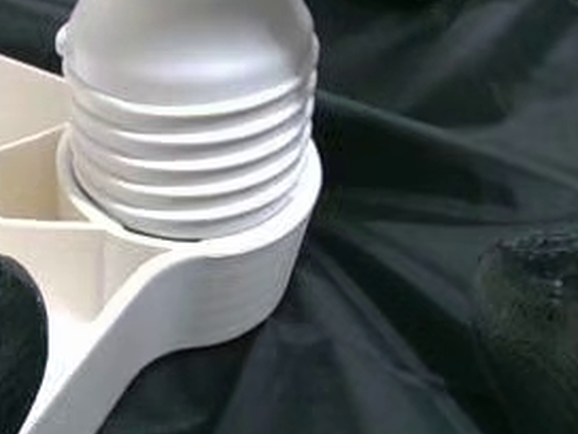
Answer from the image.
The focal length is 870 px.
- More than 2 inches between the camera and point (26, 401)? Yes or no?
= Yes
- As seen in the photo, which lies farther from the camera: point (126, 345) or point (253, 328)?
= point (253, 328)
- Work out how far point (207, 126) is from the camera's viewpoint. Use inches. Leave out the unit.
= 5.7
- Is point (326, 428) at a shallower depth than point (562, 415)? Yes or no?
= No
- Give me the range from the camera to point (128, 422). Use inches. Leave out the unit.
= 6.8
- In three-dimensional space, how far apart are point (26, 401) and point (207, 126) in inches? Leave out the unit.
= 2.6
